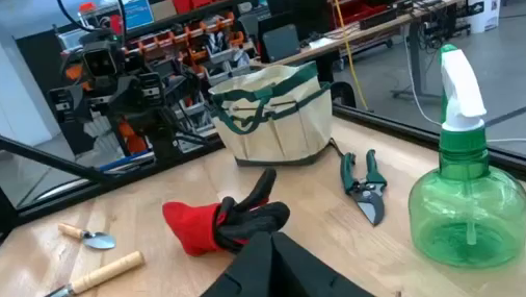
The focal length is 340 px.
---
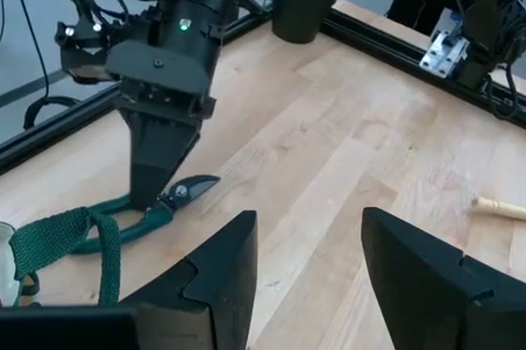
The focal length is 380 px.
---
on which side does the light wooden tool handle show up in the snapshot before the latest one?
left
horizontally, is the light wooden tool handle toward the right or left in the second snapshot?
right
